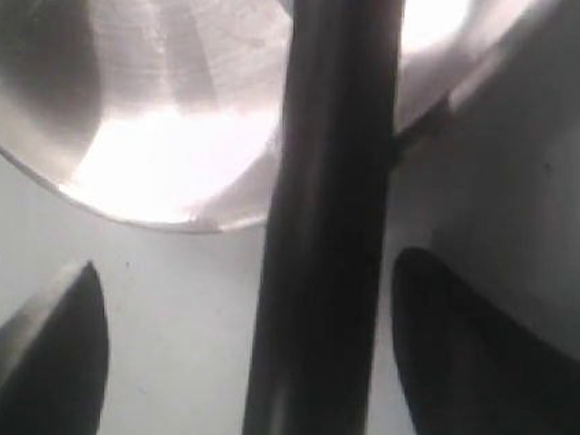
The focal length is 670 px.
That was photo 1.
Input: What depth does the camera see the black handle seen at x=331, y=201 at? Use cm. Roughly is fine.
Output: 9 centimetres
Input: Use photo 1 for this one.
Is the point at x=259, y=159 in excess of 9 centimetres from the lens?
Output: yes
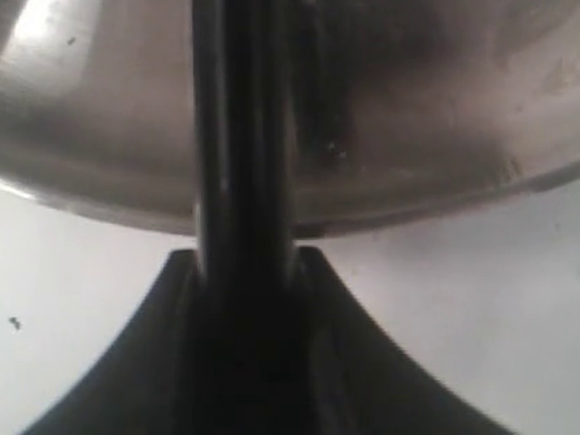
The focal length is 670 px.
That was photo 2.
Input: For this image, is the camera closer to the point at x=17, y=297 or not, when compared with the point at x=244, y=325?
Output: no
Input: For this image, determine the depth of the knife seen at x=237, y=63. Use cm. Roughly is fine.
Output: 10 centimetres
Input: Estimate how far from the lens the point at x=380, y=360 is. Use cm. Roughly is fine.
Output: 9 centimetres
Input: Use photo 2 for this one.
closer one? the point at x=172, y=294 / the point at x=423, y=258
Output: the point at x=172, y=294
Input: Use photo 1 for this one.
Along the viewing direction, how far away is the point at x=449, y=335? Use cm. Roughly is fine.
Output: 10 centimetres
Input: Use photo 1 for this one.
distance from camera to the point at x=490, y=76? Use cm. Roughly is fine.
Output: 11 centimetres
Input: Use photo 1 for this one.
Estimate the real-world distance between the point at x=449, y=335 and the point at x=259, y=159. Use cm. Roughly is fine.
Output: 6 centimetres
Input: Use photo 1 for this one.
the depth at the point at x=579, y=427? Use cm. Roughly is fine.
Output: 7 centimetres
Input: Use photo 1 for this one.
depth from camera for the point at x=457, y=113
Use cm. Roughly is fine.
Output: 12 centimetres
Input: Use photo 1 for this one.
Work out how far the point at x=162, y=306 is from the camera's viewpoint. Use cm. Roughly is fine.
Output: 19 centimetres
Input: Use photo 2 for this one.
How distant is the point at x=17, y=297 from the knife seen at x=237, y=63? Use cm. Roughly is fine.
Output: 11 centimetres
